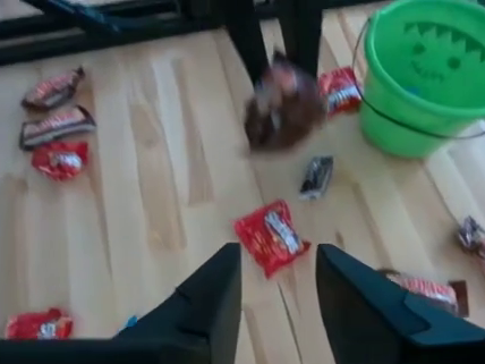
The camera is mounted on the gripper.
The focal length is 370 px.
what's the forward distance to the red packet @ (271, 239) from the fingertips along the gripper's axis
27.4 cm

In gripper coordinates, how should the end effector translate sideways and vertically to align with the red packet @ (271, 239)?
0.9 cm right; 12.8 cm down

